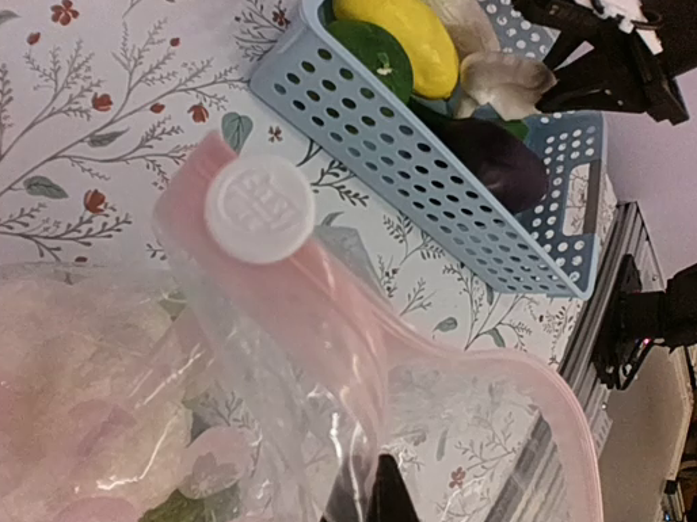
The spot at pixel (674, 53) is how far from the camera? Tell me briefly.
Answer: Roughly 20.9 cm.
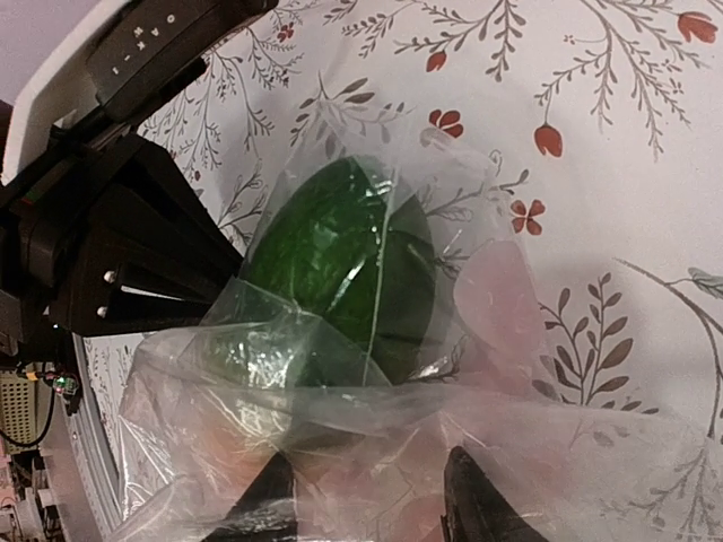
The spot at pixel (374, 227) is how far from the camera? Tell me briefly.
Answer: Roughly 10.0 cm.
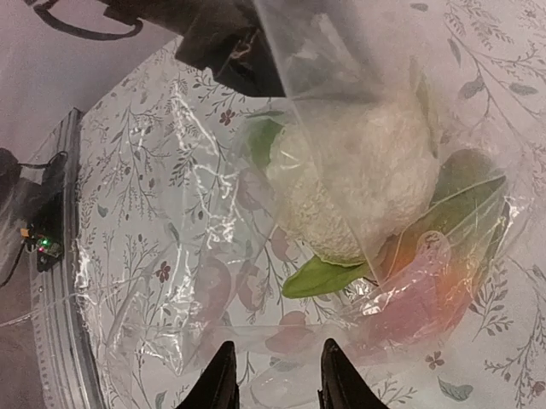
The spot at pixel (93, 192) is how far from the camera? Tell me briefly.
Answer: Roughly 33.6 cm.
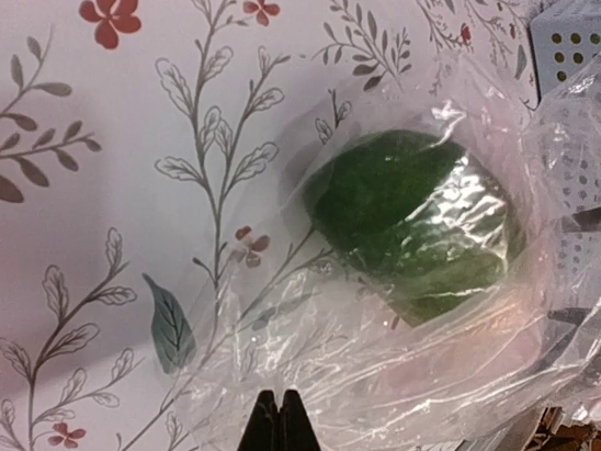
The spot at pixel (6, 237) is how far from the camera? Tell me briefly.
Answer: Roughly 7.2 cm.
